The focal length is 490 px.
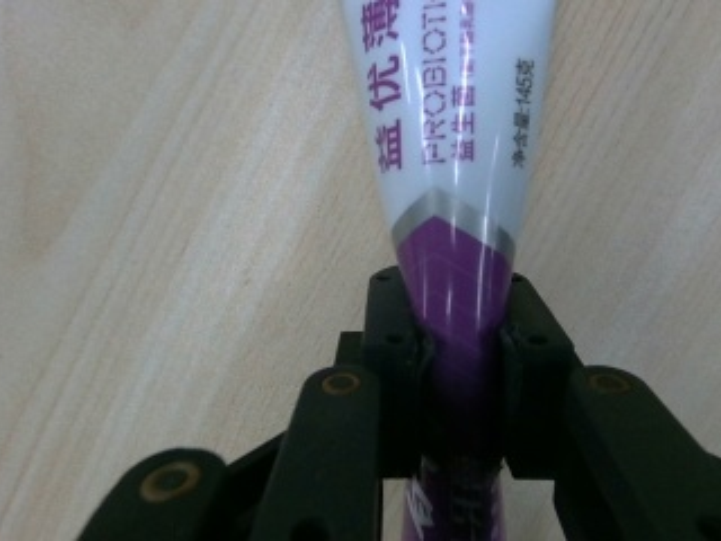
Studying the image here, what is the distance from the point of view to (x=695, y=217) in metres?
0.10

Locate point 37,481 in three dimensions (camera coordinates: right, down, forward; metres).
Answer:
(-0.084, 0.055, 0.136)

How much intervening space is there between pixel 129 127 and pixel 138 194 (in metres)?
0.01

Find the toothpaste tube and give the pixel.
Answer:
[451,136]

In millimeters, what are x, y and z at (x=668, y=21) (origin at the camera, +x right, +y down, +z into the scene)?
(66, -53, 98)

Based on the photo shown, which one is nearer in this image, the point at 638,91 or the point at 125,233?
the point at 638,91

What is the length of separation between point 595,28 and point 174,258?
0.355 feet

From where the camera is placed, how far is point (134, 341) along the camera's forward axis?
12.6cm

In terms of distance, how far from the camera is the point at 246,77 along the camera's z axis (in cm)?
11.1

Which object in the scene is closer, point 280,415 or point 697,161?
point 697,161

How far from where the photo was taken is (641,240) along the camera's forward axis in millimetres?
106

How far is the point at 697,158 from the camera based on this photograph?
10.2 centimetres

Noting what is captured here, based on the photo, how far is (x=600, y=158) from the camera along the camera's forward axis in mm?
104

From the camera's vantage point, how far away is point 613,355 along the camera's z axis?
4.36 inches

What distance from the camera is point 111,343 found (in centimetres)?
12.7

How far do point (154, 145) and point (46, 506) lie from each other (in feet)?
0.33
